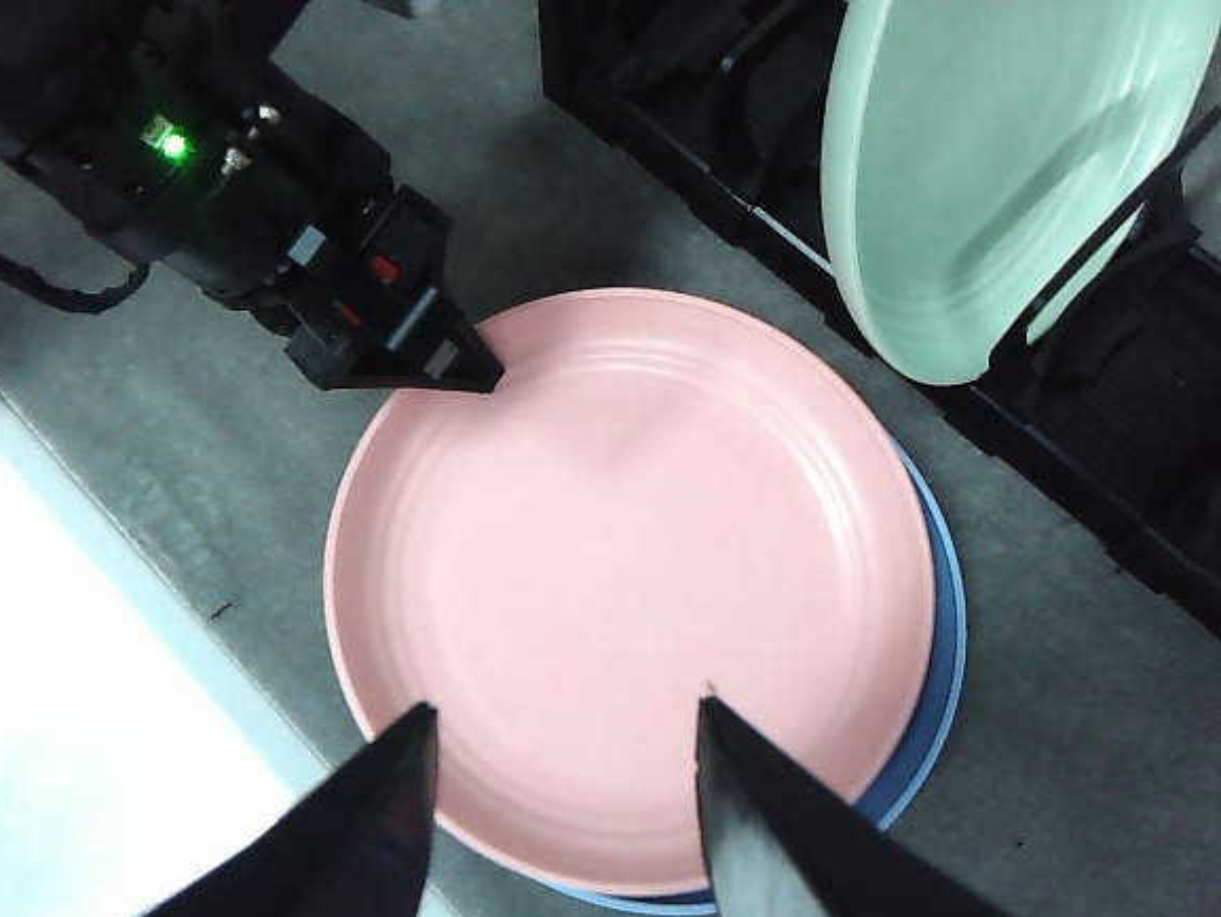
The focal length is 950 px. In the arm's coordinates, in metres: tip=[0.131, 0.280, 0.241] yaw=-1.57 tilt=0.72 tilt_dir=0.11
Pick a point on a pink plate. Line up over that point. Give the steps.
Pink plate: pixel (630, 582)
Going straight down, the gripper lands at: (618, 801)
Gap right in the image ≈ 0.005 m
Gap up in the image ≈ 0.075 m
Image right, in the arm's axes = (cos(yaw), sin(yaw)) = (cos(-1.57), sin(-1.57)) = (0.001, -1.000)
Image up, in the arm's axes = (-sin(yaw), cos(yaw)) = (1.000, 0.001)
Move = gap right × image right + gap up × image up = 0.005 × (0.001, -1.000) + 0.075 × (1.000, 0.001) = (0.075, -0.005) m
New position = tip + move = (0.131, 0.280) + (0.075, -0.005) = (0.206, 0.275) m
Length of the move = √(0.075² + (-0.005)²) = 0.075 m
Already lined up (within 0.02 m)? 0.075 ≥ 0.02, so no
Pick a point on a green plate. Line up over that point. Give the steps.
Green plate: pixel (1000, 172)
Going straight down, the gripper lands at: (618, 801)
Gap right in the image ≈ 0.139 m
Gap up in the image ≈ 0.215 m
Image right, in the arm's axes = (cos(yaw), sin(yaw)) = (cos(-1.57), sin(-1.57)) = (0.001, -1.000)
Image up, in the arm's axes = (-sin(yaw), cos(yaw)) = (1.000, 0.001)
Move = gap right × image right + gap up × image up = 0.139 × (0.001, -1.000) + 0.215 × (1.000, 0.001) = (0.215, -0.139) m
New position = tip + move = (0.131, 0.280) + (0.215, -0.139) = (0.346, 0.141) m
Length of the move = √(0.215² + (-0.139)²) = 0.256 m
Already lined up (within 0.02 m)? 0.256 ≥ 0.02, so no
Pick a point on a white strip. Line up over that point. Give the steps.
White strip: pixel (41, 700)
Going straight down, the gripper lands at: (618, 801)
Gap right in the image ≈ -0.205 m
Gap up in the image ≈ 0.034 m
Image right, in the arm's axes = (cos(yaw), sin(yaw)) = (cos(-1.57), sin(-1.57)) = (0.001, -1.000)
Image up, in the arm's axes = (-sin(yaw), cos(yaw)) = (1.000, 0.001)
Move = gap right × image right + gap up × image up = -0.205 × (0.001, -1.000) + 0.034 × (1.000, 0.001) = (0.034, 0.205) m
New position = tip + move = (0.131, 0.280) + (0.034, 0.205) = (0.165, 0.485) m
Length of the move = √(0.034² + 0.205²) = 0.208 m
Already lined up (within 0.02 m)? 0.208 ≥ 0.02, so no
